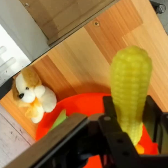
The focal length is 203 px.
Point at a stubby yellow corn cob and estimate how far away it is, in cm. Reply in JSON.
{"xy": [131, 76], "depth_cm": 13.9}
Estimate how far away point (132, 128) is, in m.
0.163
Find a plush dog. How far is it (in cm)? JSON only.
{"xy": [29, 94], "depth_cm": 25.3}
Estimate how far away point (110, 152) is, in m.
0.088
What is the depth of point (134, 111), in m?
0.154
